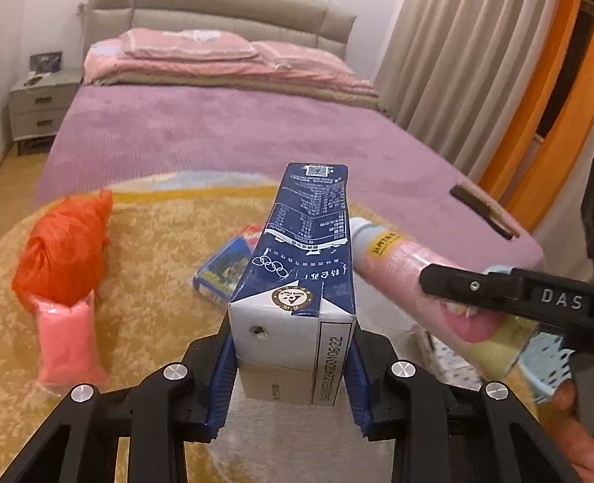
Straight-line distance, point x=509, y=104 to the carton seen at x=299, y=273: 2110 mm.
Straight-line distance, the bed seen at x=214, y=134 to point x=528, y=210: 1786 mm.
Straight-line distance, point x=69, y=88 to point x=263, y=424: 1943 mm.
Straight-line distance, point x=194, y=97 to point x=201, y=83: 191 mm.
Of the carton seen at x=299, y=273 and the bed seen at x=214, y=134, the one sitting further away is the bed.
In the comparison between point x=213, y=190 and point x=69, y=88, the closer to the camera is point x=213, y=190.
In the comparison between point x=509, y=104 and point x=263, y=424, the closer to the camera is point x=263, y=424.
